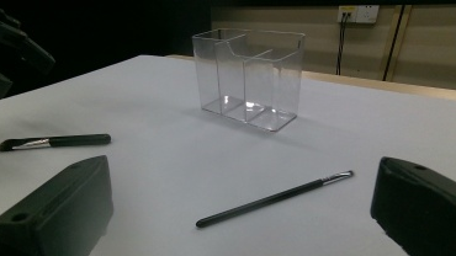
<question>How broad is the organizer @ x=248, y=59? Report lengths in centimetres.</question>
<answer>roughly 13.2cm</answer>
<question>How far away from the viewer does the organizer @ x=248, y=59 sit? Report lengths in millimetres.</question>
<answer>Depth: 290mm.</answer>
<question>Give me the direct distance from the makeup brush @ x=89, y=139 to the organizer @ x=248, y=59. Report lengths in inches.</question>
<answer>About 8.2in apart.</answer>
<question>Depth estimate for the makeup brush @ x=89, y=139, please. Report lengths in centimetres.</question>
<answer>About 32.0cm from the camera.</answer>
